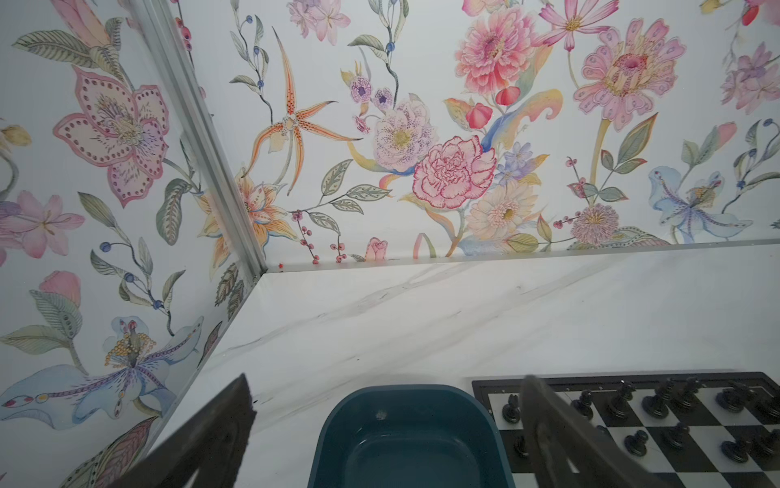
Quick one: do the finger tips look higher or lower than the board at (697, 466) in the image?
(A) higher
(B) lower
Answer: (A) higher
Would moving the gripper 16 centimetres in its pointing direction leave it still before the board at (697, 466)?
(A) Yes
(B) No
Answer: (B) No
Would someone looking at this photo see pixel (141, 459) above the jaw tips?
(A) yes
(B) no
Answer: (B) no
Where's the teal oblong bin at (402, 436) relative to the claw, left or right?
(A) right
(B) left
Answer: (A) right
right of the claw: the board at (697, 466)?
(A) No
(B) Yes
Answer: (B) Yes
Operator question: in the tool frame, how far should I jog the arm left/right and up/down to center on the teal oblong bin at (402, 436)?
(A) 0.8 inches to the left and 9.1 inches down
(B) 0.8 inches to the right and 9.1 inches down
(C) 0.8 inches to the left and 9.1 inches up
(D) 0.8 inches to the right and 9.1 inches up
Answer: (B) 0.8 inches to the right and 9.1 inches down
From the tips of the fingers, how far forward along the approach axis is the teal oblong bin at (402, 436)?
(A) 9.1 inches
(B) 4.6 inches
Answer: (B) 4.6 inches
